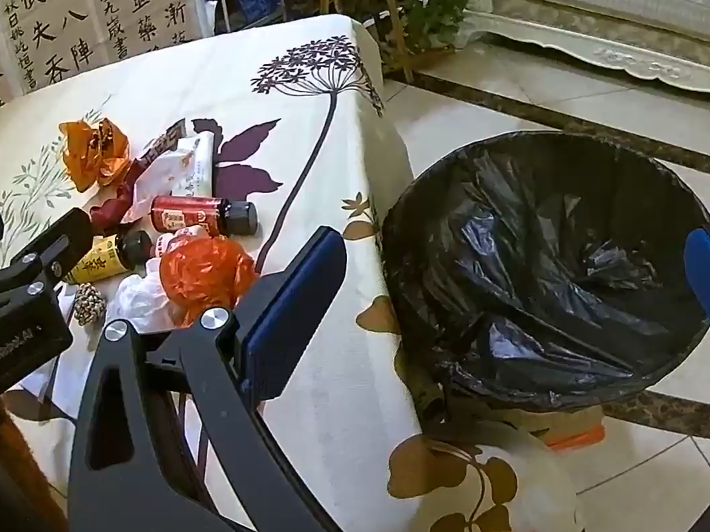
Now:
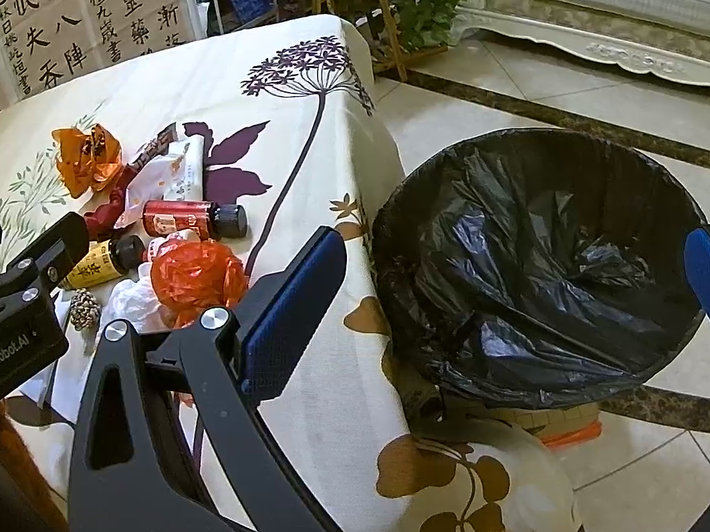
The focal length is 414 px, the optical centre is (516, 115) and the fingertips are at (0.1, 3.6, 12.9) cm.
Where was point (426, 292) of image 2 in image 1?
[434, 293]
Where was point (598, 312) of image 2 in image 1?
[605, 315]
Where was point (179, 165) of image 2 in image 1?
[189, 161]
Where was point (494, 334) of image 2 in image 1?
[502, 336]
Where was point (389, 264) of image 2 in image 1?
[398, 264]
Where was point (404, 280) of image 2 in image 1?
[413, 280]
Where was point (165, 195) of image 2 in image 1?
[174, 190]
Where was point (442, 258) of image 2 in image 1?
[451, 260]
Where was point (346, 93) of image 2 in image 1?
[357, 93]
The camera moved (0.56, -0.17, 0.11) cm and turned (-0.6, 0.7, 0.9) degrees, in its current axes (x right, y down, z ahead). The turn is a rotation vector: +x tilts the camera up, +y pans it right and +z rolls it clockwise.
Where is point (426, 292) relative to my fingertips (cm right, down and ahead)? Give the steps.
Match in image 1: (434, 293)
Lens distortion: too large to triangulate
Estimated depth ≈ 33.1 cm
Right of the camera ≈ -7.8 cm
Down from the camera ≈ 15.4 cm
Offset = (right, down, depth) − fingertips = (-7.8, 15.4, 33.1) − (0.1, 3.6, 12.9) = (-7.9, 11.8, 20.2) cm
Between the fingers? no
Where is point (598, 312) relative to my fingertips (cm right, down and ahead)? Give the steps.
Match in image 1: (605, 315)
Lens distortion: too large to triangulate
Estimated depth ≈ 32.2 cm
Right of the camera ≈ 7.1 cm
Down from the camera ≈ 17.0 cm
Offset = (right, down, depth) − fingertips = (7.1, 17.0, 32.2) − (0.1, 3.6, 12.9) = (7.0, 13.4, 19.3) cm
Between the fingers? no
